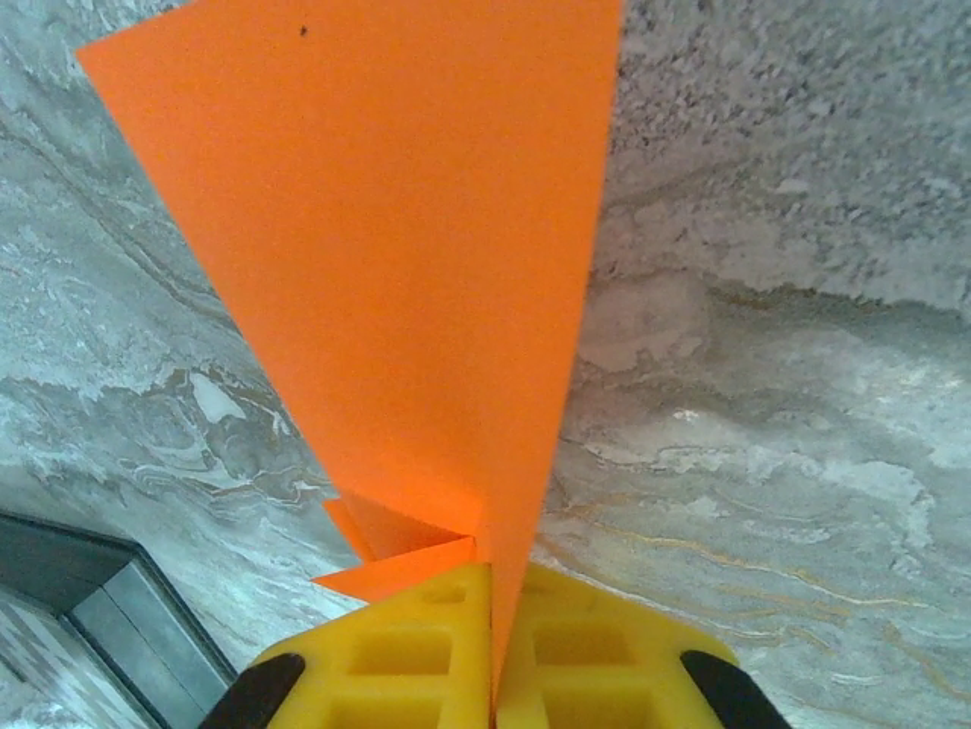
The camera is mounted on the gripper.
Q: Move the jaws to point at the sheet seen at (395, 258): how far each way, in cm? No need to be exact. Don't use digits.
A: Left two centimetres, up four centimetres.
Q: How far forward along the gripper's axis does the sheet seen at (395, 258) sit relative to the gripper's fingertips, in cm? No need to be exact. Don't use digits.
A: Three centimetres.
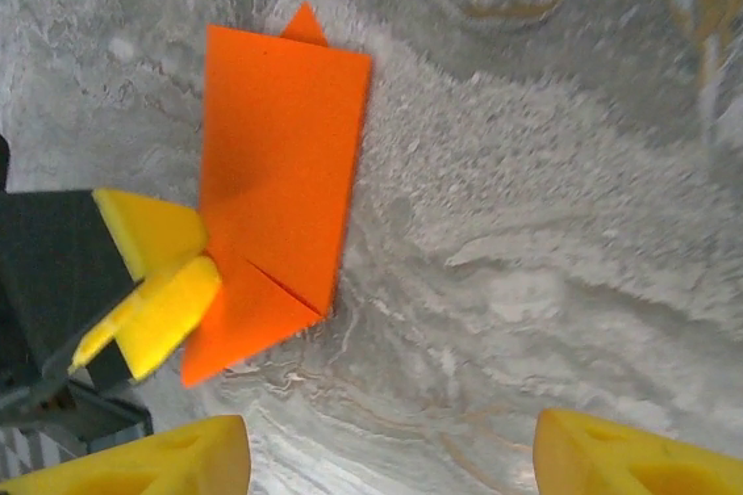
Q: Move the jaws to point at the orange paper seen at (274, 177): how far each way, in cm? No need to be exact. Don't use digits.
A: Left five centimetres, up one centimetre.
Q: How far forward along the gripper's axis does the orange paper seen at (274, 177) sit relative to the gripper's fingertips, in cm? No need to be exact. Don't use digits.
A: Fourteen centimetres.
